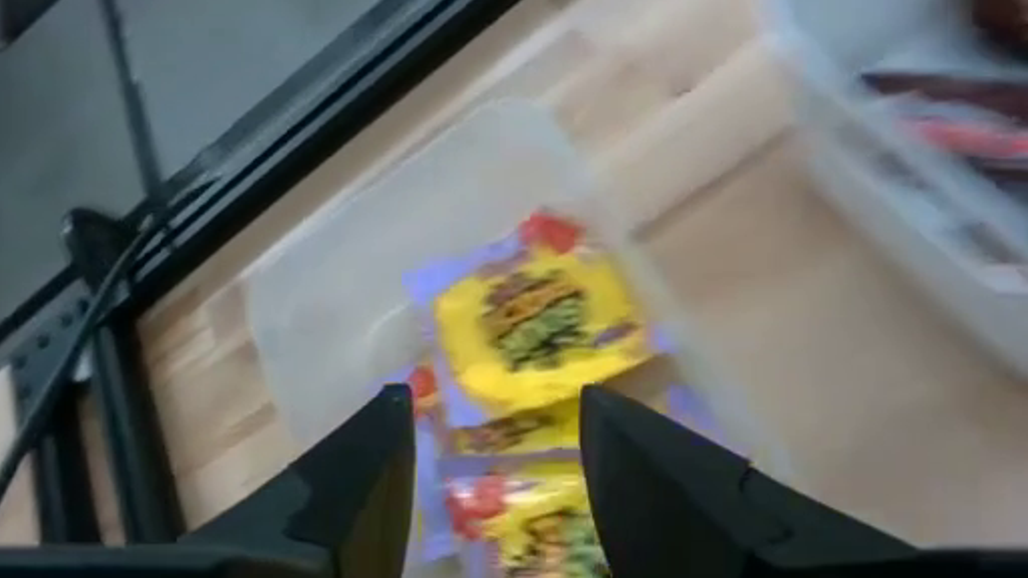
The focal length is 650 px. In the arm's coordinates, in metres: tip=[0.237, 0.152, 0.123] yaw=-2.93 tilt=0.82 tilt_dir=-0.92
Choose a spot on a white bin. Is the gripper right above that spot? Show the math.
White bin: pixel (868, 15)
Where the gripper would land: (634, 486)
Offset right in the image ≈ 0.093 m
Offset up in the image ≈ 0.133 m
Image right, in the arm's axes = (cos(yaw), sin(yaw)) = (cos(-2.93), sin(-2.93)) = (-0.978, -0.210)
Image up, in the arm's axes = (-sin(yaw), cos(yaw)) = (0.210, -0.978)
Move = offset right * image right + offset up * image up = 0.093 * (-0.978, -0.210) + 0.133 * (0.210, -0.978) = (-0.063, -0.150) m
New position = tip + move = (0.237, 0.152) + (-0.063, -0.150) = (0.174, 0.002) m
Length of the move = sqrt((-0.063)^2 + (-0.150)^2) = 0.163 m
Lined up (within 0.02 m)? 0.163 >= 0.02, so no
